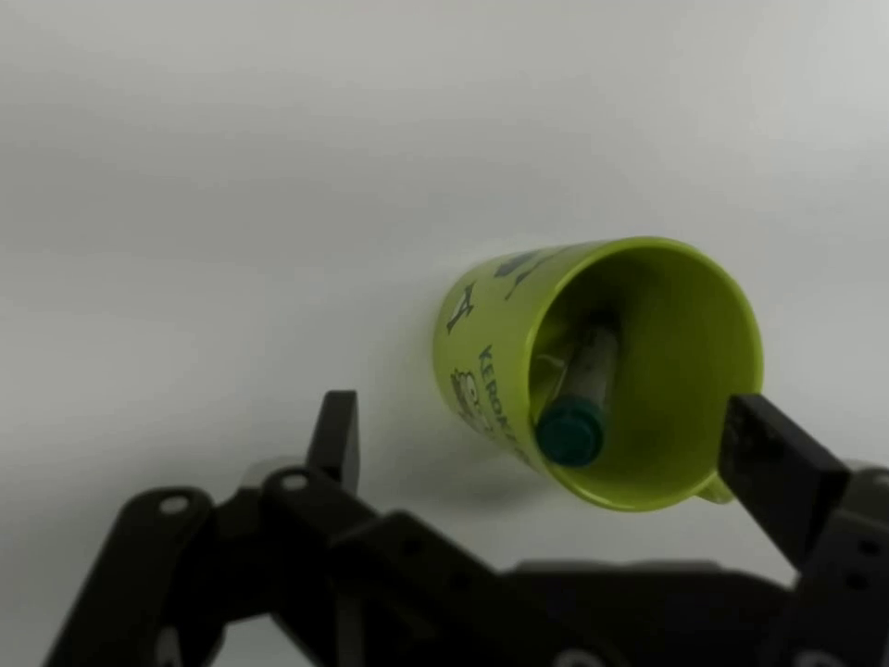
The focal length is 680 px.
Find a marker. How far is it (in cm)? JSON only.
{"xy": [571, 424], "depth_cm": 17.8}
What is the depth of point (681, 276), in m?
0.212
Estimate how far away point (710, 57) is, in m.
0.302
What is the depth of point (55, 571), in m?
0.252
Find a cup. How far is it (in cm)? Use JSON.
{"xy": [521, 302], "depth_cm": 19.9}
